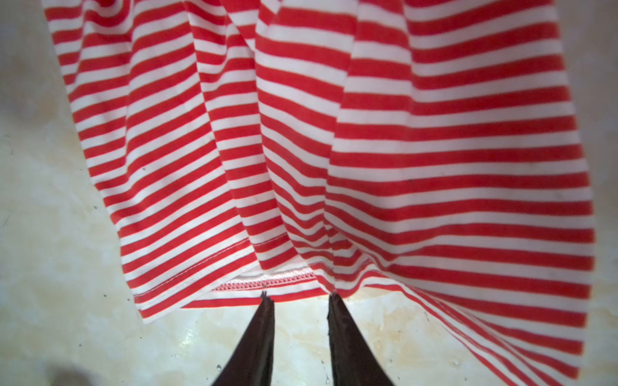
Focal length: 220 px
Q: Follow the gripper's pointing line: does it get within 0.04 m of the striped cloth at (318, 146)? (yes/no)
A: No
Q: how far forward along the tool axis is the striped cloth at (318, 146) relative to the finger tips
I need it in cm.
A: 3.4 cm
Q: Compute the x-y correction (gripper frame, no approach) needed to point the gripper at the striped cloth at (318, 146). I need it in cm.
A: Right: 0.9 cm, then up: 5.7 cm
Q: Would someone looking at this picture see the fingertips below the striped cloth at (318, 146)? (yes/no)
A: Yes
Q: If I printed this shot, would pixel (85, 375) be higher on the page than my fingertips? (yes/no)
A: No
